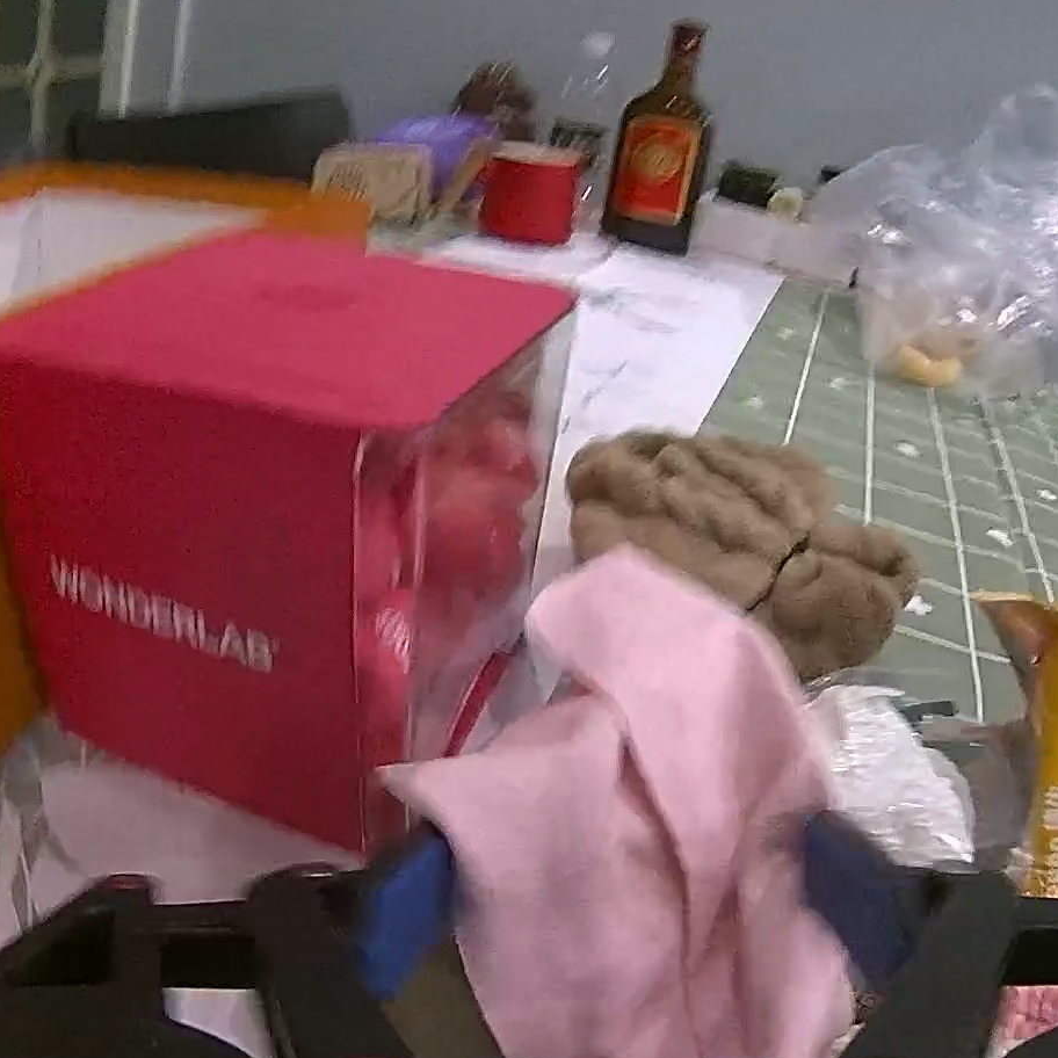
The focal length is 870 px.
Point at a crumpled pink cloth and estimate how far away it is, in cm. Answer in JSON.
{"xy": [651, 755], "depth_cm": 14.8}
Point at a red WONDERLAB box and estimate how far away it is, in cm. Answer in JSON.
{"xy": [222, 546], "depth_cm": 16.2}
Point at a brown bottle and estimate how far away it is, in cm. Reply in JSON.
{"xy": [662, 152], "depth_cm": 78.5}
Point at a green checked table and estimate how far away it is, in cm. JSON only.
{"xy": [976, 477], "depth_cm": 50.6}
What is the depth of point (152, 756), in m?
0.21
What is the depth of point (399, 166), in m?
0.74
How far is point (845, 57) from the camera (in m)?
0.83
